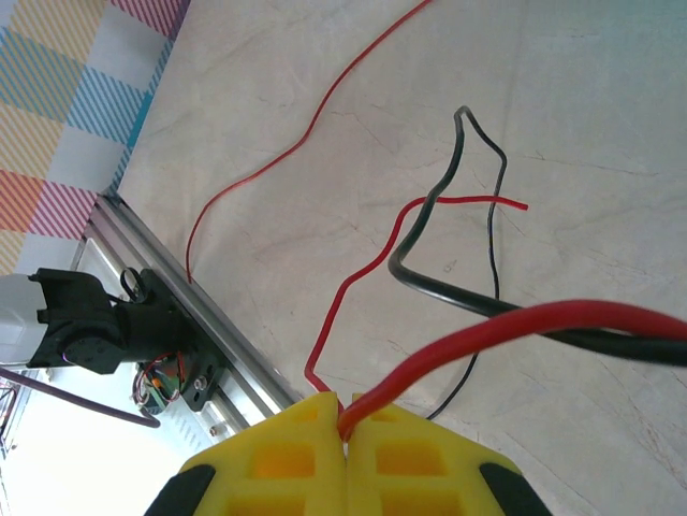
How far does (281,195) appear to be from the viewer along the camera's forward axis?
1.347 ft

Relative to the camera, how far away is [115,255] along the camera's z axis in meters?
0.601

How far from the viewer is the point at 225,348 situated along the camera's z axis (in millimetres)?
428

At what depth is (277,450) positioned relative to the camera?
0.236 feet

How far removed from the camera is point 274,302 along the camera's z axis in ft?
1.305

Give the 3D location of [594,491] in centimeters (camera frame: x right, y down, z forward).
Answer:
(14.1, 12.8, 23.0)

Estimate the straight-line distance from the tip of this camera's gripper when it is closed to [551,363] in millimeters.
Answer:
204

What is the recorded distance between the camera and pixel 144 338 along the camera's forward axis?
42.1cm

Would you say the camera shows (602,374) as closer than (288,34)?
Yes

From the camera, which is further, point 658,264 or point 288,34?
point 288,34

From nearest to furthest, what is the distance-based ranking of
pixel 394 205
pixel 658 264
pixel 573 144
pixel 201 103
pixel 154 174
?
1. pixel 658 264
2. pixel 573 144
3. pixel 394 205
4. pixel 201 103
5. pixel 154 174

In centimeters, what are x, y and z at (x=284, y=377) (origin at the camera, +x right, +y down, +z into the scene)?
(-4.8, 10.6, 37.7)

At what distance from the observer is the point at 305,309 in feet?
1.224

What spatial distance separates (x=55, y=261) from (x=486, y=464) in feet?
2.525

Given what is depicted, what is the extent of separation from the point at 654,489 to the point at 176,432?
0.426 m

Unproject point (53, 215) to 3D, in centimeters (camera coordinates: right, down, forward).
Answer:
(-43.2, -6.7, 63.3)

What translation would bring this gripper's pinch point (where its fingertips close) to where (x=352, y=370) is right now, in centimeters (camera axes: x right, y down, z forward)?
(1.0, 5.3, 24.2)

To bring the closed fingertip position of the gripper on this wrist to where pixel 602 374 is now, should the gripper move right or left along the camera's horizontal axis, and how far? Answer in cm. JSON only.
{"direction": "right", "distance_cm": 14.7}

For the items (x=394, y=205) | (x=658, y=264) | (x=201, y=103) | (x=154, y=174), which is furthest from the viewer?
(x=154, y=174)

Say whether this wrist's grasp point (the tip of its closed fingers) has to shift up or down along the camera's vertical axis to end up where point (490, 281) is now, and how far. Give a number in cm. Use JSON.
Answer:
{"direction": "up", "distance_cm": 2.1}

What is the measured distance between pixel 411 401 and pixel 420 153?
18.4 cm

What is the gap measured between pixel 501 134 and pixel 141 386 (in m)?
0.462

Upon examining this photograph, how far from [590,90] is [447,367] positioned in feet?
0.647

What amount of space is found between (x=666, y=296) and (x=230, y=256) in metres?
0.366

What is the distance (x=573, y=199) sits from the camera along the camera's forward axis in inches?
10.04

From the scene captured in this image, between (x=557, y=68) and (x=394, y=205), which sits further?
(x=394, y=205)

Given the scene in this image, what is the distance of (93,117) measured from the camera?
0.608m
